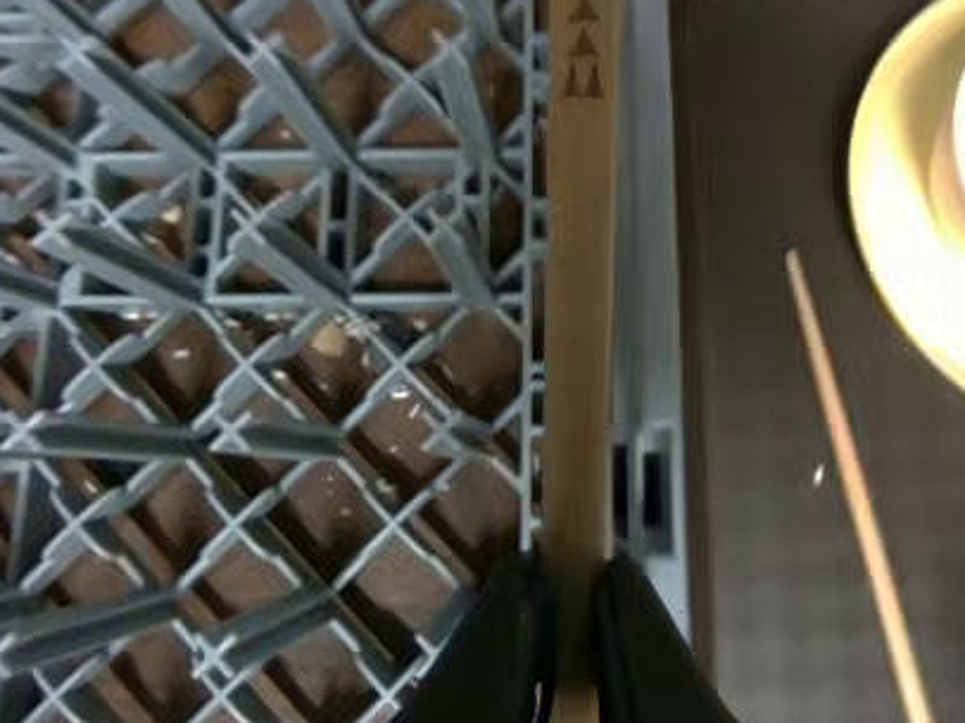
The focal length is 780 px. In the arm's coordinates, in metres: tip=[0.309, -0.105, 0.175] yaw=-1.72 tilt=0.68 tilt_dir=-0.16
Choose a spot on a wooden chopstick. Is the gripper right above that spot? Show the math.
Wooden chopstick: at (583, 248)
Where the gripper would land: (564, 593)
Offset right in the image ≈ 0.001 m
Offset up in the image ≈ 0.039 m
Image right, in the arm's axes = (cos(yaw), sin(yaw)) = (cos(-1.72), sin(-1.72)) = (-0.149, -0.989)
Image up, in the arm's axes = (-sin(yaw), cos(yaw)) = (0.989, -0.149)
Move = offset right · image right + offset up · image up = 0.001 · (-0.149, -0.989) + 0.039 · (0.989, -0.149) = (0.038, -0.007) m
Goal = tip + move = (0.309, -0.105) + (0.038, -0.007) = (0.347, -0.112) m
Distance to move = √(0.038² + (-0.007)²) = 0.039 m
Lined up (within 0.02 m)? 0.039 ≥ 0.02, so no
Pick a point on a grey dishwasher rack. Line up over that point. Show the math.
Grey dishwasher rack: at (162, 319)
Where the gripper would land: (564, 593)
Offset right in the image ≈ -0.147 m
Offset up in the image ≈ 0.072 m
Image right, in the arm's axes = (cos(yaw), sin(yaw)) = (cos(-1.72), sin(-1.72)) = (-0.149, -0.989)
Image up, in the arm's axes = (-sin(yaw), cos(yaw)) = (0.989, -0.149)
Move = offset right · image right + offset up · image up = -0.147 · (-0.149, -0.989) + 0.072 · (0.989, -0.149) = (0.093, 0.135) m
Goal = tip + move = (0.309, -0.105) + (0.093, 0.135) = (0.402, 0.030) m
Distance to move = √(0.093² + 0.135²) = 0.164 m
Lined up before the move (within 0.02 m)? 0.164 ≥ 0.02, so no
